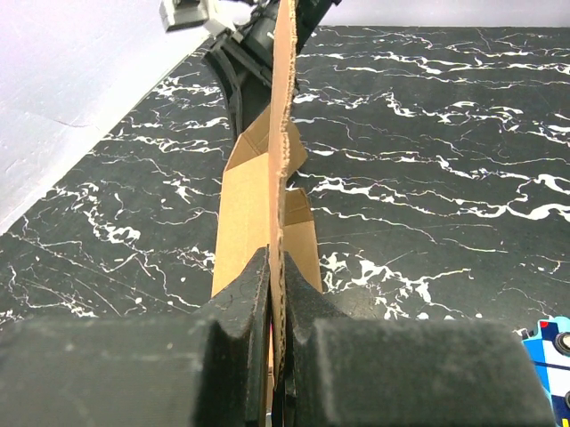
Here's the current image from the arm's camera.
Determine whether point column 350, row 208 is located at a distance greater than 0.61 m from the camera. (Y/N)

N

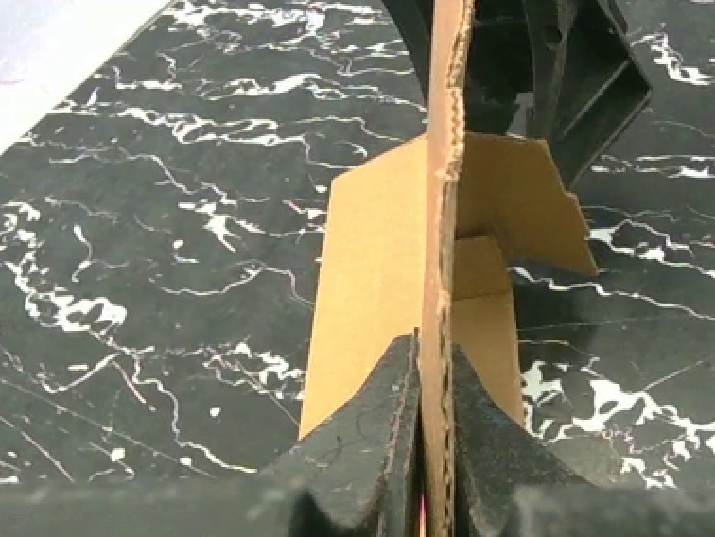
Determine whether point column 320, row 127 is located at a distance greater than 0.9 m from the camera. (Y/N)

N

